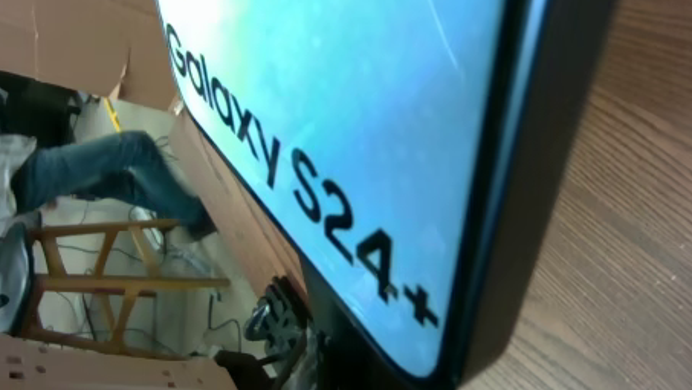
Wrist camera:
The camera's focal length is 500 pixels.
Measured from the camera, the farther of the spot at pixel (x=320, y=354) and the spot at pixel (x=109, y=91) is the spot at pixel (x=109, y=91).
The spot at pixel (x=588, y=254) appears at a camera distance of 38 centimeters.
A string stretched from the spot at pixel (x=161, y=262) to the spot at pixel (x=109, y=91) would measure 190 centimeters.
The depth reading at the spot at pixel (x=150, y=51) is 78 centimeters.
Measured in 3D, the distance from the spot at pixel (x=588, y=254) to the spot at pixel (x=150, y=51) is 69 centimeters.
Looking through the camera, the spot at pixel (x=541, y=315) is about 40 centimeters away.
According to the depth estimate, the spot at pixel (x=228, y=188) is 73 centimeters from the camera.
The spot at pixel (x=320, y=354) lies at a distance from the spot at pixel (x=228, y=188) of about 68 centimeters.
